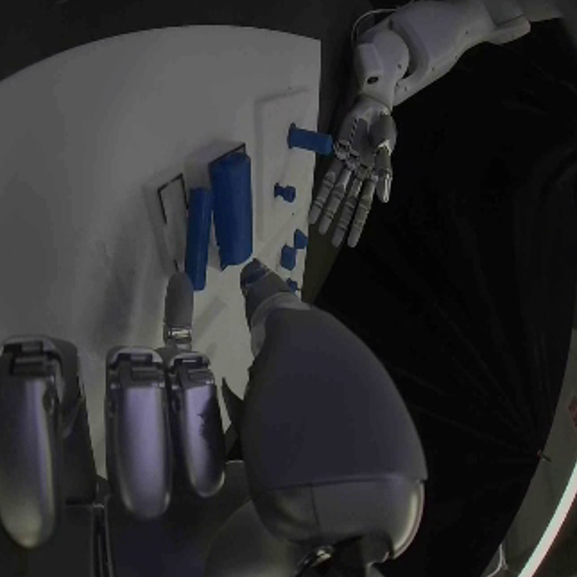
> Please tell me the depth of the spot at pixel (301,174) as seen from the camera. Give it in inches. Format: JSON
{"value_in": 11.7}
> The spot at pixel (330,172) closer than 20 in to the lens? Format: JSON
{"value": true}
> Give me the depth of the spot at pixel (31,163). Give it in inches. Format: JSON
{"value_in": 2.1}
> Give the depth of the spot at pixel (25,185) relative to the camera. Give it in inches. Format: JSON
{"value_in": 2.1}
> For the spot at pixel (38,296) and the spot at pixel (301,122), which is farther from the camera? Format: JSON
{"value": "spot at pixel (301,122)"}
